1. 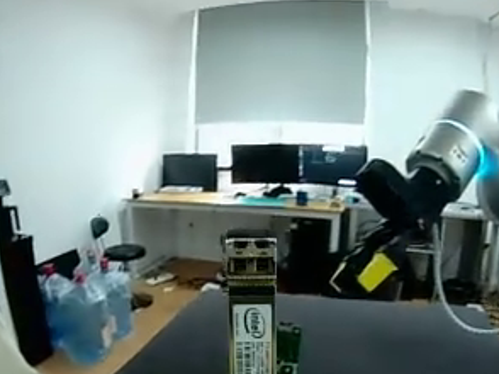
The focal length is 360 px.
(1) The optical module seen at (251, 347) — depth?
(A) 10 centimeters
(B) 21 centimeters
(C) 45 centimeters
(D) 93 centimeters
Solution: A
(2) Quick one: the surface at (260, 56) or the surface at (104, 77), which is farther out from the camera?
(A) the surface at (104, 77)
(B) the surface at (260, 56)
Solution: B
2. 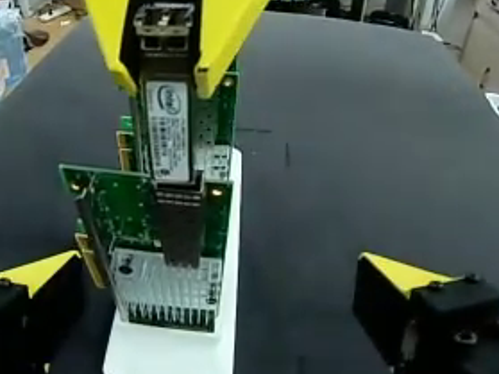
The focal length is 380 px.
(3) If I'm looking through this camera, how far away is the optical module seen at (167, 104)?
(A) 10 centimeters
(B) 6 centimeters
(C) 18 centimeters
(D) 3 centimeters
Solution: A
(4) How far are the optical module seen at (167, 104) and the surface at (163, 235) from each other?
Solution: 6 centimeters.
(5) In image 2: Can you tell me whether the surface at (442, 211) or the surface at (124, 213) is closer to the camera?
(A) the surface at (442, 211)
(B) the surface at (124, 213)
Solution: B
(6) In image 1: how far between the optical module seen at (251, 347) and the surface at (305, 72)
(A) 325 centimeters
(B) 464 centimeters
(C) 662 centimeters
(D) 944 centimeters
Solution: A
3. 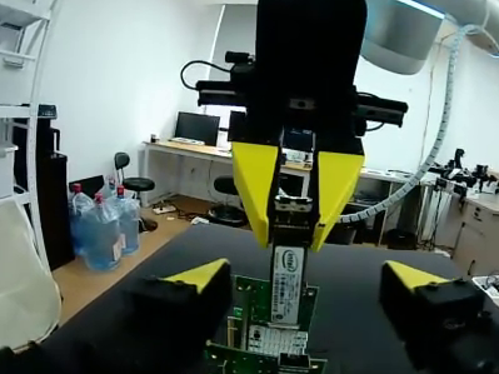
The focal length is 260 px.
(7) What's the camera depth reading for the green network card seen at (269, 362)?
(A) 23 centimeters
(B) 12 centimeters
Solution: B
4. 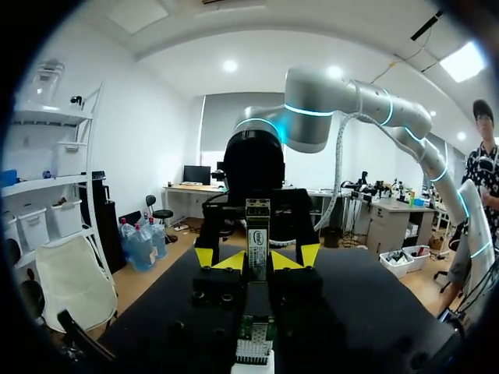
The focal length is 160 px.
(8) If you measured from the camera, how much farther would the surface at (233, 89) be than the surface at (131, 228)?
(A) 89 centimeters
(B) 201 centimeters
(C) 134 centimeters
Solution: C
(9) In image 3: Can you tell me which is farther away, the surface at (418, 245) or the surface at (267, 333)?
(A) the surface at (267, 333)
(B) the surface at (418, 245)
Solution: B
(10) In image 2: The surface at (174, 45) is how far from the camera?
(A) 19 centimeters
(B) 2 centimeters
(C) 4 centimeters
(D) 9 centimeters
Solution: D
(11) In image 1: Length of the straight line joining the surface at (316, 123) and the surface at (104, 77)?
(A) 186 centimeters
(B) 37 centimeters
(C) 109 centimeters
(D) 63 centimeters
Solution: A
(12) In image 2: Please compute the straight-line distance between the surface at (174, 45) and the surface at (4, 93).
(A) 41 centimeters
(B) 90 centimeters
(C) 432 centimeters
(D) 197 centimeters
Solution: D
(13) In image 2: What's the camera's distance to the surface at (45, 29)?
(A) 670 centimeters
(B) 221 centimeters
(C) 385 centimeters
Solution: B
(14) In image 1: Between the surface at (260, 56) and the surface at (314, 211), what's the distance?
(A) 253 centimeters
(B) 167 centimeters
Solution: B
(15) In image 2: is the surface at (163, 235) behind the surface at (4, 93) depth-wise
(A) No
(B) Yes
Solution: A
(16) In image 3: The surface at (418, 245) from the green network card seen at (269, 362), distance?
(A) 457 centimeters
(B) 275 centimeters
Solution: B
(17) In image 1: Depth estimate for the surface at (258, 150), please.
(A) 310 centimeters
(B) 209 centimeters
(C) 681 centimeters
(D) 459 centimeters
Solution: A
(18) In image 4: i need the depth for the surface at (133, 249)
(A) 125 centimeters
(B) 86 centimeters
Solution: A
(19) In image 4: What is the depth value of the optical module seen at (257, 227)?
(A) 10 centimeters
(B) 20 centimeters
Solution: A
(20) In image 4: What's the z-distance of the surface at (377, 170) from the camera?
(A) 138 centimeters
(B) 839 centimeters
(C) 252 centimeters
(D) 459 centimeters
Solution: C
